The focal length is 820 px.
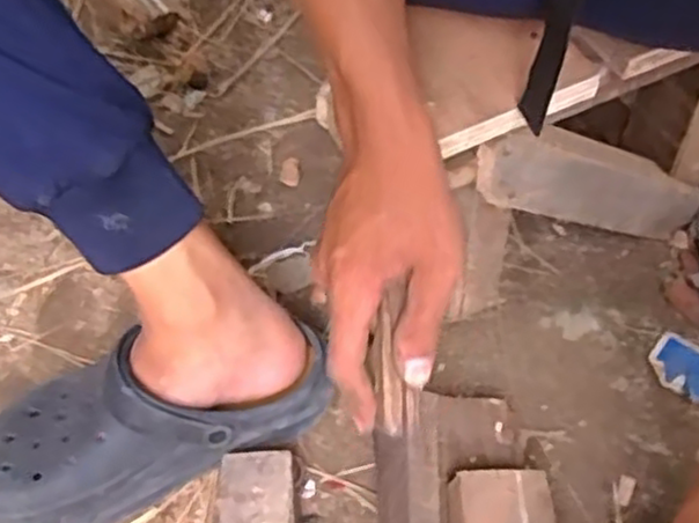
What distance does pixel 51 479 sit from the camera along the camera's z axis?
1.794 feet

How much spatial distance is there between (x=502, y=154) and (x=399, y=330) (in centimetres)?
16.0

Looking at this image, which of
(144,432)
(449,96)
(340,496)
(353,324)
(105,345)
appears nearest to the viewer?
(353,324)

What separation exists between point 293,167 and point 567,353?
1.023 feet

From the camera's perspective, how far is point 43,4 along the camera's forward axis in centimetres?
47.0

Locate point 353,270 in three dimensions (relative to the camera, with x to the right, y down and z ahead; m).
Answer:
(0.002, 0.004, 0.400)

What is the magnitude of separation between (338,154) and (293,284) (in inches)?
6.67

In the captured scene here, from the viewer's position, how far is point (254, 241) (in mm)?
746

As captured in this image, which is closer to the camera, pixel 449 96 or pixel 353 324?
pixel 353 324

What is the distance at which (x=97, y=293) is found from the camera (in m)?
0.726

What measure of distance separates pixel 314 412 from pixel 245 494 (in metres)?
0.082

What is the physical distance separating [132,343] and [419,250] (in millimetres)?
259

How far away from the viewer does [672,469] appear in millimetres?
611

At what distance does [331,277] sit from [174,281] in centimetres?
16.8

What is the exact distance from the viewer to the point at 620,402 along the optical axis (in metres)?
0.642

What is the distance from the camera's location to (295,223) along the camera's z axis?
75.5cm

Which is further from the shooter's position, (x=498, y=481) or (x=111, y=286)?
(x=111, y=286)

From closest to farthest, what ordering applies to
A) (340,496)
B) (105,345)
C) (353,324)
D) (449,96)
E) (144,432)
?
(353,324) → (449,96) → (144,432) → (340,496) → (105,345)

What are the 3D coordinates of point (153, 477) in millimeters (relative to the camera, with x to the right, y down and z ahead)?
(-136, 150, 563)

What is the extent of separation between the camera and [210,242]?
0.554 metres

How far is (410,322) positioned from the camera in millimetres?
407

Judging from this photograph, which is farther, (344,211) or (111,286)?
(111,286)

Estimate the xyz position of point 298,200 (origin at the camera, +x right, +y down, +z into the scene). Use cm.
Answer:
(-4.9, -5.8, 77.8)
